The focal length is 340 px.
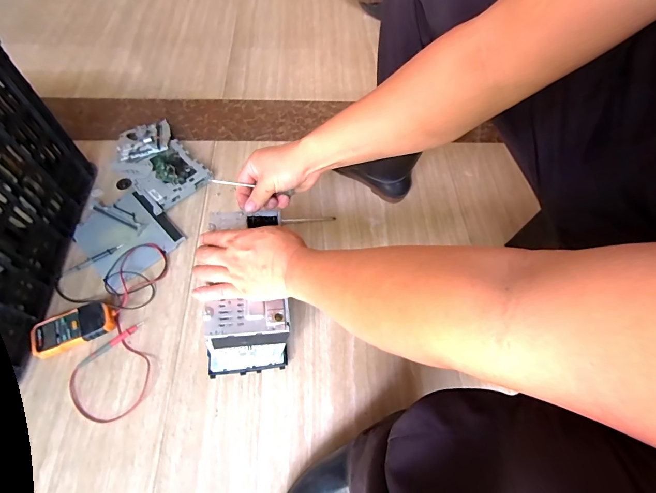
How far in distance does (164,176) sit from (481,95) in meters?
0.627

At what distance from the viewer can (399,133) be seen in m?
0.388

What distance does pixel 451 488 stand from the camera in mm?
182

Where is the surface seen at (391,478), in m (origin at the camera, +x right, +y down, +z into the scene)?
(0.040, 0.144, 0.209)

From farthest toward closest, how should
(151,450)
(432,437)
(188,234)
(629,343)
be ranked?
1. (188,234)
2. (151,450)
3. (432,437)
4. (629,343)

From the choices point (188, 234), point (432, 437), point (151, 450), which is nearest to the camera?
point (432, 437)

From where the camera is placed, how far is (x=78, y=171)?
709 millimetres

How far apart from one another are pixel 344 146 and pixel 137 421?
0.523 m

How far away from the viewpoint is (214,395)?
0.549m

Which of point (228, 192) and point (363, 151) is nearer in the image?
point (363, 151)

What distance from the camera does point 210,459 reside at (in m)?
0.511

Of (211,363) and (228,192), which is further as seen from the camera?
(228,192)

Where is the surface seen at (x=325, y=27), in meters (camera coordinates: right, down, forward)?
(-0.009, -0.715, 1.101)

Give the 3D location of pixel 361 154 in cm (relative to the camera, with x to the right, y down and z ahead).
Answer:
(4.3, -11.5, 42.3)

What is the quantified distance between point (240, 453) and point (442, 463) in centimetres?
42.0

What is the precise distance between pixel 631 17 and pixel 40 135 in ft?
2.727

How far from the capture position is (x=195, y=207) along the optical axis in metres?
0.723

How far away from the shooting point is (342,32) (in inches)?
43.02

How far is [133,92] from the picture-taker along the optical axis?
0.895 metres

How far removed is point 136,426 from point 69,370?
6.16 inches

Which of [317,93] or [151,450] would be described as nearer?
[151,450]

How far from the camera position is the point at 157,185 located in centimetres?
71.0

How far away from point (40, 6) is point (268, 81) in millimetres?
832
